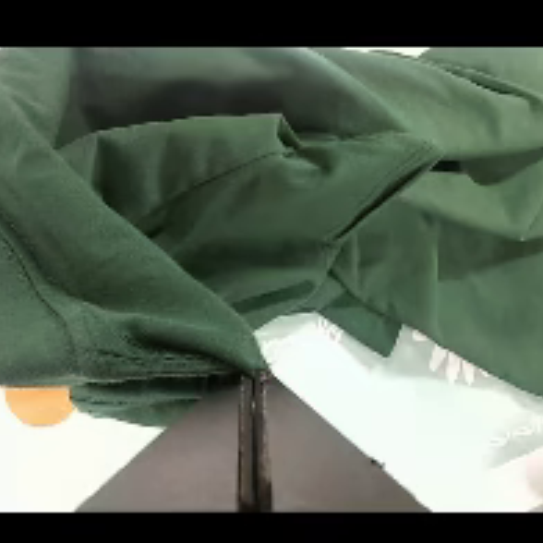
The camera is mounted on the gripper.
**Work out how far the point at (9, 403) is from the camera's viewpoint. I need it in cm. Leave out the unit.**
30.9

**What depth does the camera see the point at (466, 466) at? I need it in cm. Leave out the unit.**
49.0

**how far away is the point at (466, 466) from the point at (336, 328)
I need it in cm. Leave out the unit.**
16.3

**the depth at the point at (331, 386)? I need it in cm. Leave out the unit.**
42.0

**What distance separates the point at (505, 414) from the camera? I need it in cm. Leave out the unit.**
51.8

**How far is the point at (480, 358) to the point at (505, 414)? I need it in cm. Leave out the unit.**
7.8

